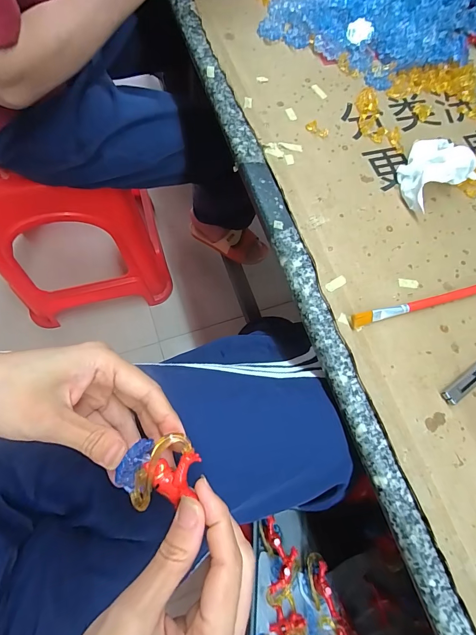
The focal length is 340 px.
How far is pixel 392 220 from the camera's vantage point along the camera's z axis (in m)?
0.314

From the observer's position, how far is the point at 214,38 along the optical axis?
1.250ft

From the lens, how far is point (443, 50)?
0.377 meters

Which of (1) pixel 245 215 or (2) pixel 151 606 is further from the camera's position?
(1) pixel 245 215

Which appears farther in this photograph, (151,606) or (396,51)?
(396,51)

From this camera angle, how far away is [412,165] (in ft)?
1.053

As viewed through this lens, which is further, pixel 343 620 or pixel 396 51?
pixel 343 620

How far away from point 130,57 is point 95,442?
781 mm

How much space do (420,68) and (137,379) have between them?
0.455 m

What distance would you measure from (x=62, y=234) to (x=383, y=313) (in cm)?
104.3

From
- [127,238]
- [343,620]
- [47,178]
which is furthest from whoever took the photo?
[127,238]

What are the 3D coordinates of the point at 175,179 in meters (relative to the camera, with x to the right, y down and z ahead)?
(-0.110, -0.245, 0.596)

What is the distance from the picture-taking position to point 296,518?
1.487ft

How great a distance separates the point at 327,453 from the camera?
270mm

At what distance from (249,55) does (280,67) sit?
0.125ft

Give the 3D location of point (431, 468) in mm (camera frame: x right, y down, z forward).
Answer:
(137, 107, 243)

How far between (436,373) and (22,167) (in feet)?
2.013

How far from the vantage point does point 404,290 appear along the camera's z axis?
0.955ft

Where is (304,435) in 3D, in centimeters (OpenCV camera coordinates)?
(5.3, 9.4, 27.5)

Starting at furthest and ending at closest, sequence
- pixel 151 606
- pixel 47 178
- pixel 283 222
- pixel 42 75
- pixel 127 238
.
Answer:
pixel 127 238, pixel 47 178, pixel 42 75, pixel 283 222, pixel 151 606

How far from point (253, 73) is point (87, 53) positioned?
0.622 feet

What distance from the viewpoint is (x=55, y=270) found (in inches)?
43.25

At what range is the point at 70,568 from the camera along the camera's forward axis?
0.303 metres
